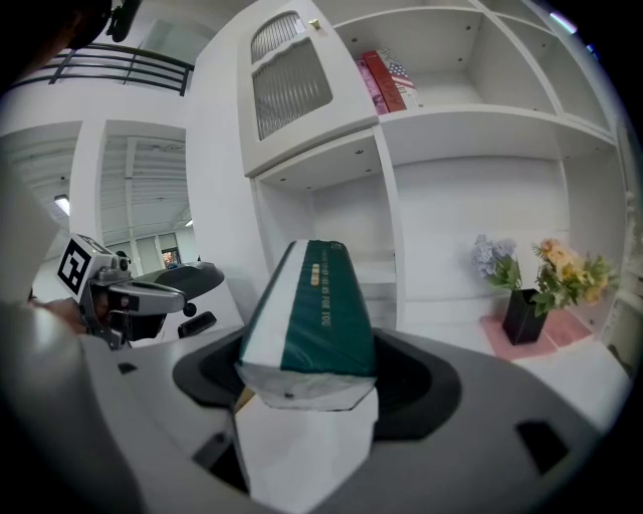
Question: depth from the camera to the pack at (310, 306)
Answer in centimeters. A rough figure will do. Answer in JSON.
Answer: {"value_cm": 10}

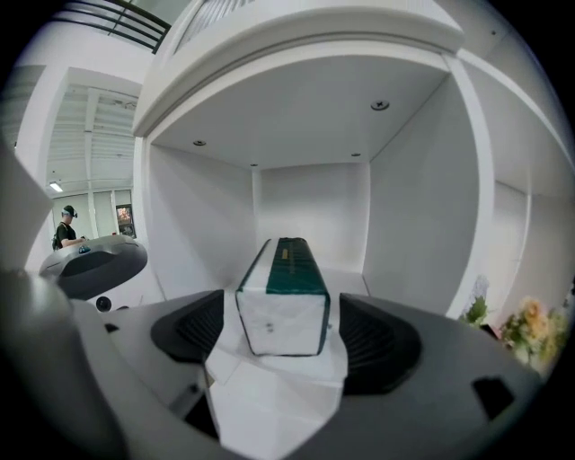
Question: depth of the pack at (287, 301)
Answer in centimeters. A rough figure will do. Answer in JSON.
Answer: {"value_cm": 9}

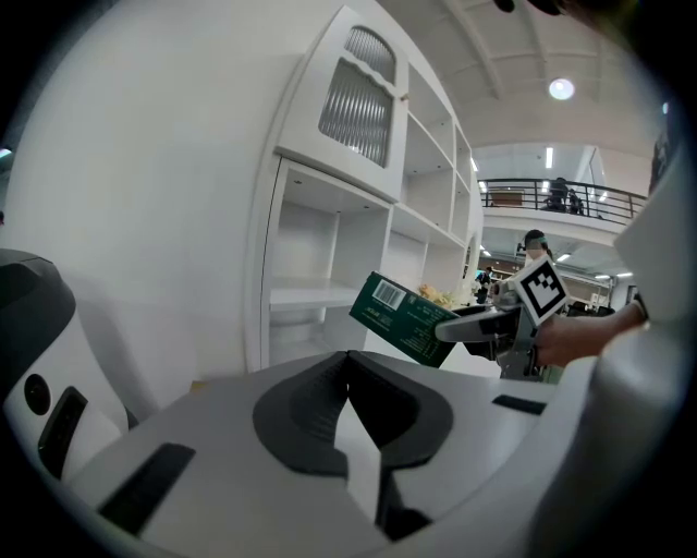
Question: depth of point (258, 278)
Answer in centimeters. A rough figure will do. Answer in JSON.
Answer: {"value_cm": 25}

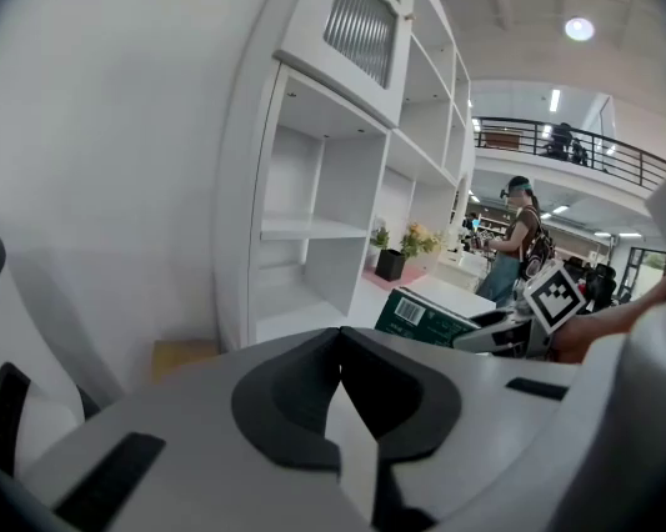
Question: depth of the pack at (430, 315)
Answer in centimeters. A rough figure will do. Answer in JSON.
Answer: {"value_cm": 27}

